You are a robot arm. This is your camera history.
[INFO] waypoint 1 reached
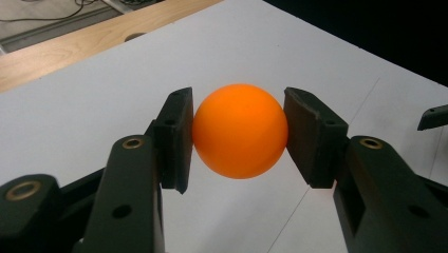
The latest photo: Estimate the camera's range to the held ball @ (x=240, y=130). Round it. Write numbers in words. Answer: nine centimetres
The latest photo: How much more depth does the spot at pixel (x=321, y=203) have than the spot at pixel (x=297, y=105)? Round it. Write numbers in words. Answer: eleven centimetres
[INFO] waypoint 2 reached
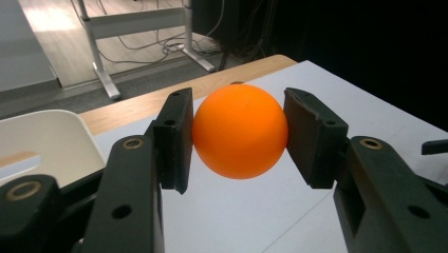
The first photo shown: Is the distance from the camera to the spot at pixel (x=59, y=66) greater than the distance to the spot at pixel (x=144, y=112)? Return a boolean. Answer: true
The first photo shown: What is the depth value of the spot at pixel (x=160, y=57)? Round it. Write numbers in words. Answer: thirty-one centimetres
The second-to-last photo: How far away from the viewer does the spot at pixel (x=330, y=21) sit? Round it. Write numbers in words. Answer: eighty-six centimetres
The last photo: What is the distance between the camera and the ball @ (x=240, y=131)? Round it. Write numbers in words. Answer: ten centimetres
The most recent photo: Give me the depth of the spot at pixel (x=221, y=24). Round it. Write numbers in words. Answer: one hundred ninety-five centimetres
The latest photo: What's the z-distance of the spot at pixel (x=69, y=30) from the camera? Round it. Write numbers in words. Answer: two hundred thirty centimetres
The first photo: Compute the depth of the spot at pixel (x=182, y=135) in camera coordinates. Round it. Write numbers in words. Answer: eight centimetres
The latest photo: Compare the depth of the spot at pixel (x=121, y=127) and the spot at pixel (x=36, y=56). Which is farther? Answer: the spot at pixel (x=36, y=56)
